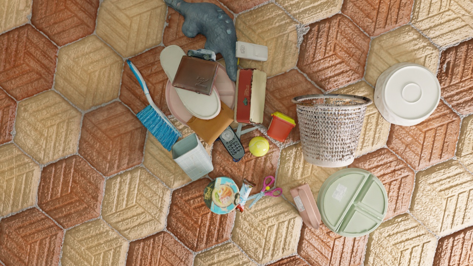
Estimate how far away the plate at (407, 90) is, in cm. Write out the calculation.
Opposite edges: (373, 94), (440, 93)
Real size parallel to the image plane ≈ 21.1 cm
Size in pixels = √((440 - 373)² + (94 - 93)²) = 67 px
Focal length ≈ 340 px
Distance = focal length × real size / size in pixels = 340 × 21.1 / 67 = 107.1 cm
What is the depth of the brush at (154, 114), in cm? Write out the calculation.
Opposite edges: (126, 60), (179, 138)
Real size parallel to the image plane ≈ 30.3 cm
Size in pixels = √((179 - 126)² + (138 - 60)²) = 94 px
Distance = focal length × real size / size in pixels = 340 × 30.3 / 94 = 109.6 cm
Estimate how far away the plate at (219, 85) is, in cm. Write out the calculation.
Opposite edges: (166, 105), (234, 84)
Real size parallel to the image plane ≈ 23.0 cm
Size in pixels = √((234 - 166)² + (105 - 84)²) = 71 px
Distance = focal length × real size / size in pixels = 340 × 23.0 / 71 = 110.1 cm
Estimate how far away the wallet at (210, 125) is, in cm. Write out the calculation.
Opposite edges: (226, 104), (197, 135)
Real size parallel to the image plane ≈ 13.2 cm
Size in pixels = √((226 - 197)² + (135 - 104)²) = 42 px
Distance = focal length × real size / size in pixels = 340 × 13.2 / 42 = 106.9 cm
